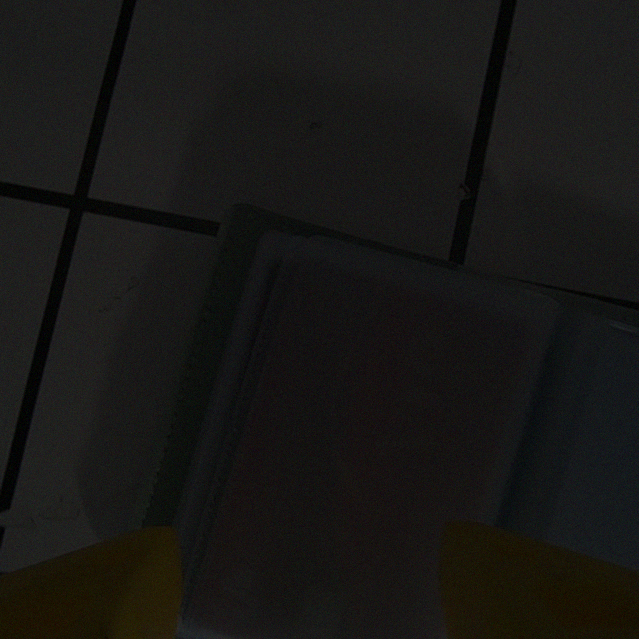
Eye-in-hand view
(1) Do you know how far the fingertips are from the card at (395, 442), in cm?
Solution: 4.1
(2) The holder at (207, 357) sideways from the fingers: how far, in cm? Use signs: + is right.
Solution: -2.4
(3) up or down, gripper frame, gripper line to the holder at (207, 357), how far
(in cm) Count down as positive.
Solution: -0.7
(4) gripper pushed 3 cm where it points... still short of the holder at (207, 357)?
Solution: yes
